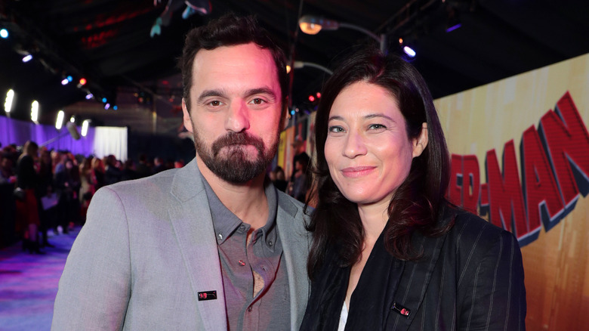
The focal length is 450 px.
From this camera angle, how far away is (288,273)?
79.8 inches

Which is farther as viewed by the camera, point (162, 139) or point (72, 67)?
point (162, 139)

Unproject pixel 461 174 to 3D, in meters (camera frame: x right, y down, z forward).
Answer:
(1.74, 0.10, 4.70)

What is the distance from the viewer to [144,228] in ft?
5.74

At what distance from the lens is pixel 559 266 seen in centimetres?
326

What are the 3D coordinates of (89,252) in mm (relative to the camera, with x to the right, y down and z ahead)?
(-747, 318, 1648)

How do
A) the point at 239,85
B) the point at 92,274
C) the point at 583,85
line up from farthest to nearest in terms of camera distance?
the point at 583,85 → the point at 239,85 → the point at 92,274

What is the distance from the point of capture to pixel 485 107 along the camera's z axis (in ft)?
13.8

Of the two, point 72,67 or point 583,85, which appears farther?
point 72,67

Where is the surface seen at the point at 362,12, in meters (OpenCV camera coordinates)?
(1.47, -3.29, 9.73)

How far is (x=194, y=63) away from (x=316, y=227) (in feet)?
3.31

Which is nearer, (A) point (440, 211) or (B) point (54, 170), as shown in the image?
(A) point (440, 211)

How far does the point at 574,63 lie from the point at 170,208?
2902mm

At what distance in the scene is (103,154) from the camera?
2430cm

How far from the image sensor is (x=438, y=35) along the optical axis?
9188mm

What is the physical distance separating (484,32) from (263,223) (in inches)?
299

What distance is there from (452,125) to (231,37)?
10.9ft

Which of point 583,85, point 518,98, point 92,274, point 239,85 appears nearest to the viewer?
point 92,274

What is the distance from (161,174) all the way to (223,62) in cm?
58

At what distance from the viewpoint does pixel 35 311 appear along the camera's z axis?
17.9ft

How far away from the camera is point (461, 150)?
4.62m

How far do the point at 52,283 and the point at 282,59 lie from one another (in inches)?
244

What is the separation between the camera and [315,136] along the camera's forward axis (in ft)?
7.55
